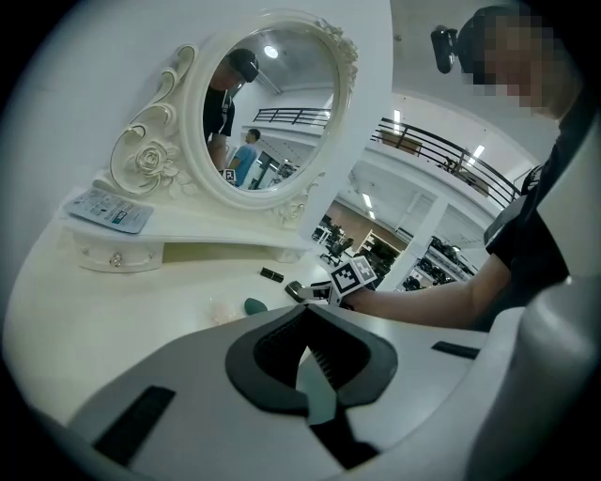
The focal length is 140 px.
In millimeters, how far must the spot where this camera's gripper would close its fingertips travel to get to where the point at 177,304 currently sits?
247

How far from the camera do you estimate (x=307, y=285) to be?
0.518 metres

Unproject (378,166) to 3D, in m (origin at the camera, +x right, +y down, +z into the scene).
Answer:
(1.495, -1.396, 2.402)

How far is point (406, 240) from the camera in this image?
151.01 inches

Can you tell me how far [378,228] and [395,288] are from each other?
7.999 ft

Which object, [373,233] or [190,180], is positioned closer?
[190,180]

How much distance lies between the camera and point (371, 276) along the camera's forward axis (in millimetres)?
299

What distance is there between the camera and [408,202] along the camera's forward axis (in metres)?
3.079

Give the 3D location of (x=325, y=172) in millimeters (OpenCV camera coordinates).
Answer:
(105, -299, 604)

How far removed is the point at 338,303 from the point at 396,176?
2957 millimetres

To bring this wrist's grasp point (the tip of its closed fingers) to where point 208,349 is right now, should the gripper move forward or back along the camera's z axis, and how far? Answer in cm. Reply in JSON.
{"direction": "back", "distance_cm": 6.2}

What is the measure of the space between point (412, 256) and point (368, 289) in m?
2.483

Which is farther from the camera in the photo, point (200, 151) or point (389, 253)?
point (389, 253)

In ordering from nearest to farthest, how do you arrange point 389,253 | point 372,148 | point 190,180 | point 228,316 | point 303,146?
point 228,316 < point 190,180 < point 372,148 < point 303,146 < point 389,253

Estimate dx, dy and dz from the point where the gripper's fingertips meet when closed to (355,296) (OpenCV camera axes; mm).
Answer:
(112, 78, 187)

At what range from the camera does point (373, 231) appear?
4189mm

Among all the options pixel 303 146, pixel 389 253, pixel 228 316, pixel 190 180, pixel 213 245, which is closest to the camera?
pixel 228 316

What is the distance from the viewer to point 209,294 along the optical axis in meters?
0.252

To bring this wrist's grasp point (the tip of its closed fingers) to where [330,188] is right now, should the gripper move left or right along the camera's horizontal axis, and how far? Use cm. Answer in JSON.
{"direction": "right", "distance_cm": 14.9}

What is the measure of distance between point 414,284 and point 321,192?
2.656 m

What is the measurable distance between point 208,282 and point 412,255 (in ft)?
9.070

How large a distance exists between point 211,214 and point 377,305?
1.574 ft

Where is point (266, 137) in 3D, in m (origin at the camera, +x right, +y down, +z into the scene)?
(-1.162, -3.270, 3.973)

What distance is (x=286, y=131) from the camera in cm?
363.8

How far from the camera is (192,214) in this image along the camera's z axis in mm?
313

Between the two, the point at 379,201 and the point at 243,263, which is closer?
the point at 243,263

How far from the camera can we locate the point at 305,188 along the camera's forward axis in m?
0.586
